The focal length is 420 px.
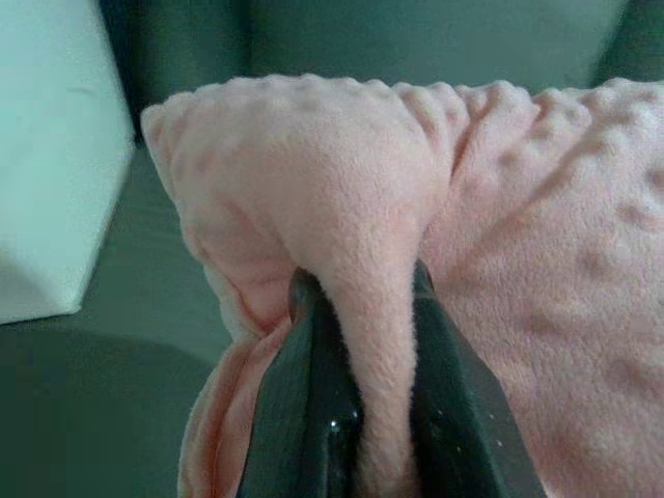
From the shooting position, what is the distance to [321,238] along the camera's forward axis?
2.76 inches

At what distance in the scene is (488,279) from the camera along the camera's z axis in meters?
0.099

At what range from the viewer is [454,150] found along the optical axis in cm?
12.2

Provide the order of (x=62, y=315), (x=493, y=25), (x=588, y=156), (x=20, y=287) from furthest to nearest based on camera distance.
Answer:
(x=493, y=25) > (x=62, y=315) > (x=20, y=287) > (x=588, y=156)

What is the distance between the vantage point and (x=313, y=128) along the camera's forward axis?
0.088 metres

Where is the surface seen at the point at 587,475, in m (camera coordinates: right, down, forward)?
(0.042, 0.038, 0.070)

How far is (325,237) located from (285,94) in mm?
65

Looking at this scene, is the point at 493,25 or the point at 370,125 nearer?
the point at 370,125

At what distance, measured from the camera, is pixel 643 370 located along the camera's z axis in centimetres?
7.9

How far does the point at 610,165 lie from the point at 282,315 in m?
0.102

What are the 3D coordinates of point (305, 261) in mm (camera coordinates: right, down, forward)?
(-6, 2, 75)

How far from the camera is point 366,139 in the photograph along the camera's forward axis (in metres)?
0.084

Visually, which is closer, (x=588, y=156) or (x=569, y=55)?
(x=588, y=156)

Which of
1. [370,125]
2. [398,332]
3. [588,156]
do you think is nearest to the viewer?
[398,332]

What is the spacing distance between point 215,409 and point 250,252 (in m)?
0.042

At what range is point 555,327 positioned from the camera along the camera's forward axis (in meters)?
0.088

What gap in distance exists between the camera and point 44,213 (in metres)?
0.318

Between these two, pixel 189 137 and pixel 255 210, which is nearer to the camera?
pixel 255 210

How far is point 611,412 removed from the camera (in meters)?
0.076

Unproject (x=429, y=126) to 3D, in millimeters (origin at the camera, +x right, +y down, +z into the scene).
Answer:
(25, -34, 116)

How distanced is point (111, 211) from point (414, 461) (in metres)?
0.507

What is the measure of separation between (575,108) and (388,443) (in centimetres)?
13.3

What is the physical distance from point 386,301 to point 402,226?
0.015 metres
